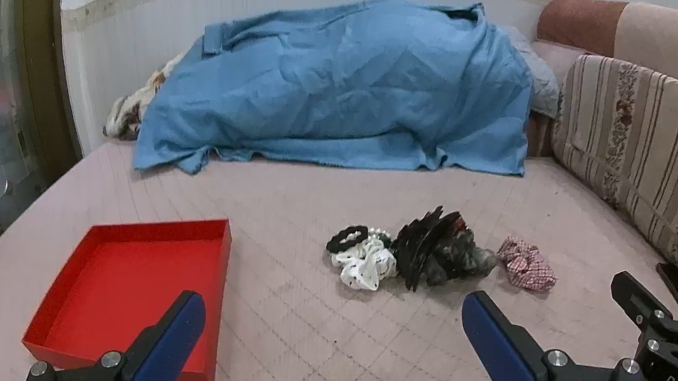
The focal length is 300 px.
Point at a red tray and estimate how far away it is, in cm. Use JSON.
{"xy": [125, 273], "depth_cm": 32.5}
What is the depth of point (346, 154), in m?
0.64
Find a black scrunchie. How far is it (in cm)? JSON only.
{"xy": [338, 242], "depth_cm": 38.3}
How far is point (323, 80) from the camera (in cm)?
61.3
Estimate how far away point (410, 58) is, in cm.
59.3
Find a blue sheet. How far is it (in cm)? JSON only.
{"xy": [390, 82], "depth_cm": 60.7}
